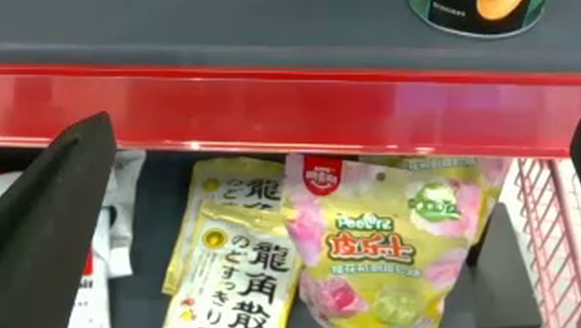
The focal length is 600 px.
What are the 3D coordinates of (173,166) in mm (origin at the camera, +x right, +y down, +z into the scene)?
(-150, 4, 767)

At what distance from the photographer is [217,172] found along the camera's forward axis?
0.74m

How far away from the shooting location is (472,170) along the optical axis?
49.8cm

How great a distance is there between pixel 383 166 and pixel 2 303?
454 mm

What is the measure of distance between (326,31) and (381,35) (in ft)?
0.08

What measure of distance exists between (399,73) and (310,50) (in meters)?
0.04

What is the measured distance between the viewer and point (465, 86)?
0.27 m

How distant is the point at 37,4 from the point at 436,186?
33.8cm

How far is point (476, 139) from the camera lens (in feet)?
0.92

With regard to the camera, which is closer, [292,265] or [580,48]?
[580,48]

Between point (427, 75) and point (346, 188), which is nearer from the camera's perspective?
point (427, 75)

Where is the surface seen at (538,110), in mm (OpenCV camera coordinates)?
(114, -25, 274)

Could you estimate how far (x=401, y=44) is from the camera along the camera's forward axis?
0.27 m

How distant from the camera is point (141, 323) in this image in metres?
0.64

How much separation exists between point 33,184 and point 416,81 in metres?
0.20

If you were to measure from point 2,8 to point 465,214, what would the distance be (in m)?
0.37

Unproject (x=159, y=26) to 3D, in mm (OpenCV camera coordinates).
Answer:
(-63, -66, 285)

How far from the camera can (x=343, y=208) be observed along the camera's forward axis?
52.8 cm

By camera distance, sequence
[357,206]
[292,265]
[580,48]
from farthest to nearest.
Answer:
[292,265]
[357,206]
[580,48]

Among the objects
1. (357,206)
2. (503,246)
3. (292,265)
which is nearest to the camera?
(357,206)

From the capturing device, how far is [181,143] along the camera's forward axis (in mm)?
285

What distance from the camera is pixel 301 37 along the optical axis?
0.28 metres

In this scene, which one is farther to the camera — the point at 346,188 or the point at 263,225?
the point at 263,225
